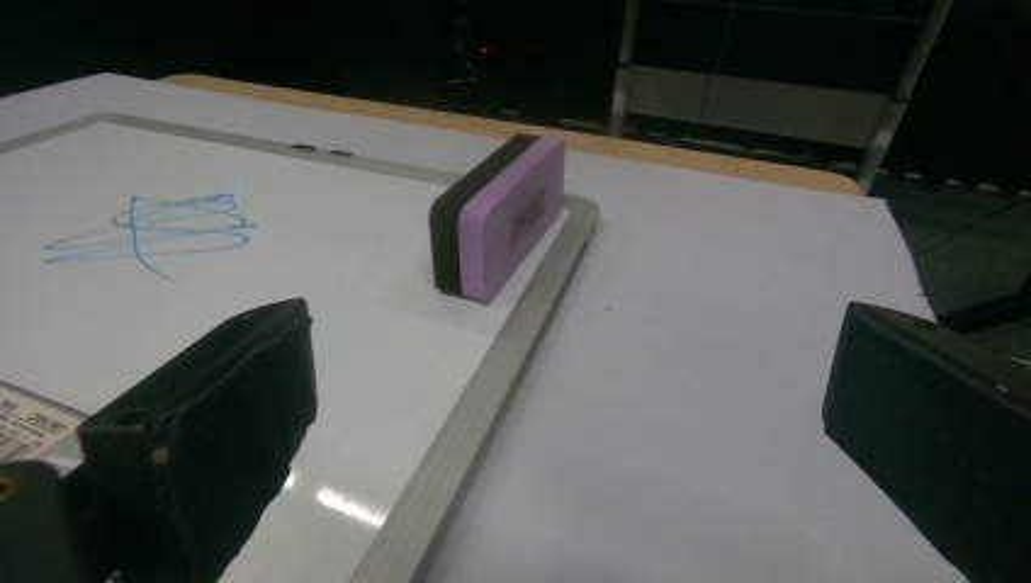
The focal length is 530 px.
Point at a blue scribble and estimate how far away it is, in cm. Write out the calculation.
Location: (190, 224)
Edge pixels: (54, 242), (246, 236)
Apparent size = sqrt((246 - 54)^2 + (242 - 236)^2) = 192 px
True size ≈ 10.7 cm
Depth = focal length * true size / apparent size = 530 * 10.7 / 192 = 29.5 cm
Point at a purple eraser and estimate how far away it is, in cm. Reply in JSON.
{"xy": [509, 212], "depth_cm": 25.6}
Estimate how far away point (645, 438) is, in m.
0.210
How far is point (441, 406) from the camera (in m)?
0.209
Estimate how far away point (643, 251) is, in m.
0.321
